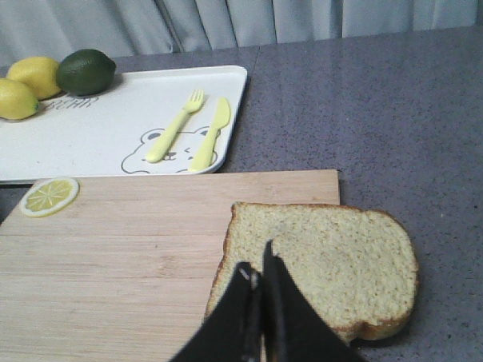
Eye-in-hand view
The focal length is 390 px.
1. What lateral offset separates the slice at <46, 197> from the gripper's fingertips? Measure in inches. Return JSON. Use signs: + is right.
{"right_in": -8.5}
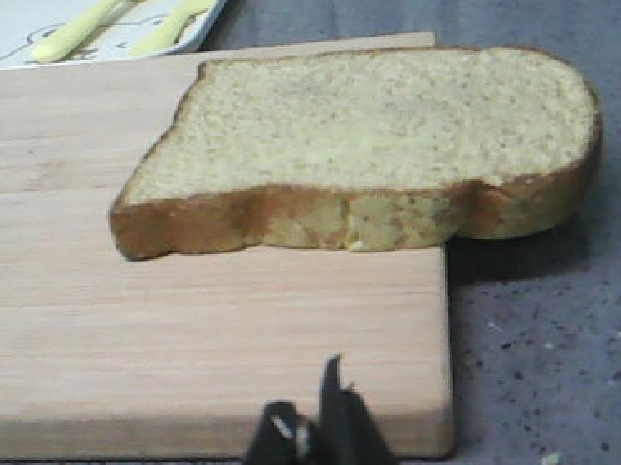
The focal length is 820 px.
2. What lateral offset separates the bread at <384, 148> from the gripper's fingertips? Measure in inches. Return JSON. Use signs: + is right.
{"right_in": 0.9}
